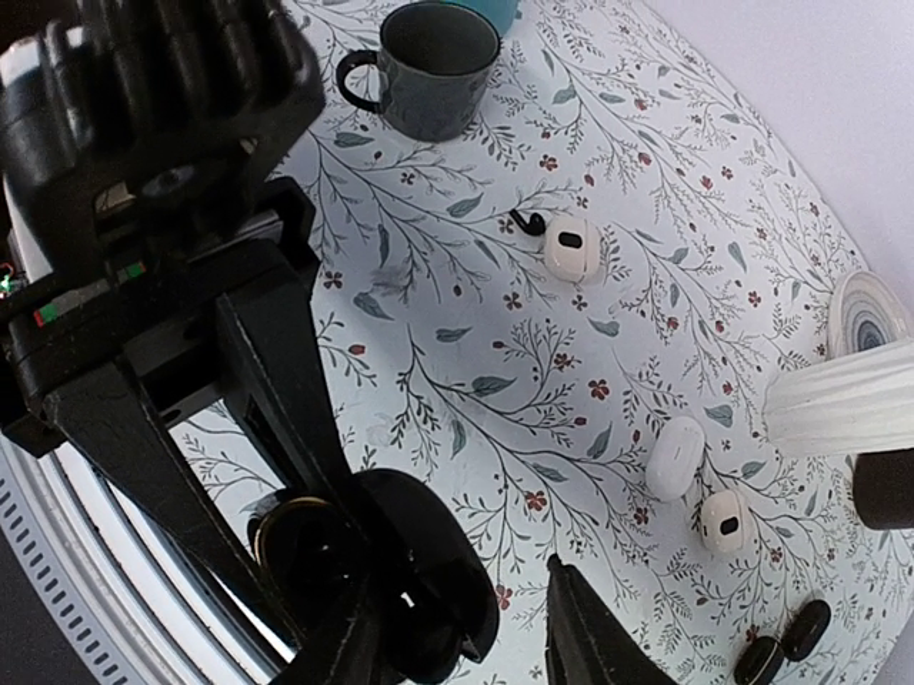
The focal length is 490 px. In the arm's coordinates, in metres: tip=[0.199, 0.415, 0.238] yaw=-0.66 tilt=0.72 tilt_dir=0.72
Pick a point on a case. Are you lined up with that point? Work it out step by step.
Case: pixel (407, 585)
Spot straight below the gripper: (465, 589)
Offset right in the picture ≈ -0.012 m
Offset up in the picture ≈ -0.001 m
Picture right, in the arm's axes = (cos(yaw), sin(yaw)) = (cos(-0.66), sin(-0.66)) = (0.790, -0.613)
Picture up, in the arm's axes = (-sin(yaw), cos(yaw)) = (0.613, 0.790)
Move = offset right × picture right + offset up × picture up = -0.012 × (0.790, -0.613) + (-0.001) × (0.613, 0.790) = (-0.010, 0.007) m
New position = tip + move = (0.199, 0.415) + (-0.010, 0.007) = (0.189, 0.422) m
Distance to move = √((-0.010)² + 0.007²) = 0.012 m
Lined up (within 0.02 m)? 0.012 < 0.02, so yes
